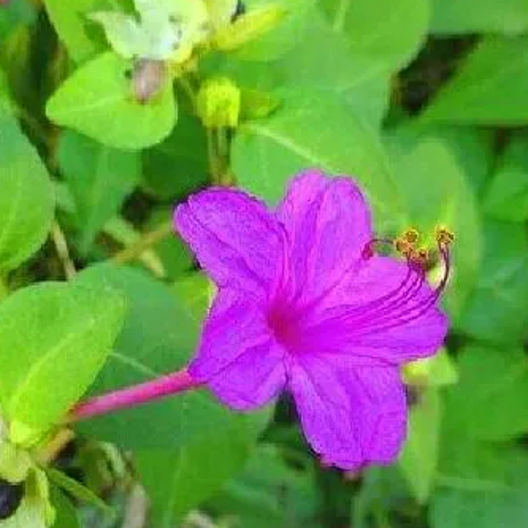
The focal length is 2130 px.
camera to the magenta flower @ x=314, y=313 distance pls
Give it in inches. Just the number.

9.2

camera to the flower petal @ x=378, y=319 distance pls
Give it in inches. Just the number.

9.3

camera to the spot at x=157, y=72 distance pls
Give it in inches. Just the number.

10.6

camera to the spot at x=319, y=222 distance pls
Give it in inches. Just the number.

9.1

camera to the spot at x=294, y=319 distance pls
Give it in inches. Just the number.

9.2

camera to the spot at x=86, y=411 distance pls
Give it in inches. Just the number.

9.8

